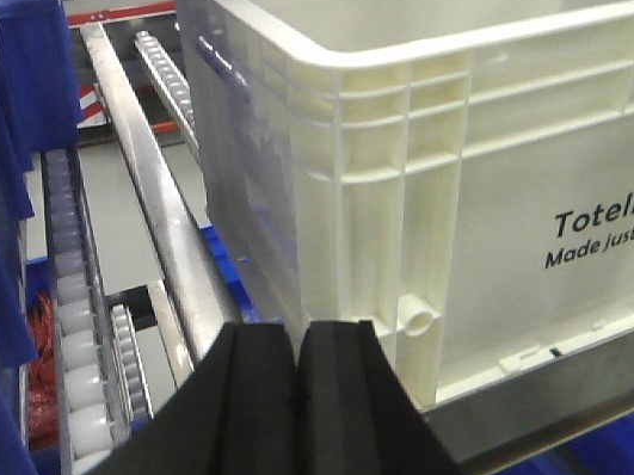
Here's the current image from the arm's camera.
<question>Tell me the distance from the camera to the point at [556, 240].
A: 21.1 centimetres
B: 32.2 centimetres</question>
<answer>B: 32.2 centimetres</answer>
<question>What is the Euclidean distance between the point at [395, 12] and the point at [333, 393]?
A: 27.6 centimetres
B: 46.3 centimetres</question>
<answer>B: 46.3 centimetres</answer>
<question>I'd like the distance from the camera to the point at [333, 393].
A: 5.7 centimetres
B: 14.7 centimetres
C: 3.6 centimetres
D: 9.2 centimetres</question>
<answer>D: 9.2 centimetres</answer>
<question>what's the real distance the point at [208, 68] to the point at [582, 74]
A: 11.3 centimetres
B: 22.5 centimetres</question>
<answer>B: 22.5 centimetres</answer>
<question>does the camera sit more than 16 centimetres from the point at [582, 74]
A: Yes
B: No</question>
<answer>A: Yes</answer>
<question>I want to know how far the point at [556, 240] is from the point at [178, 251].
A: 27.2 centimetres
B: 38.4 centimetres</question>
<answer>A: 27.2 centimetres</answer>
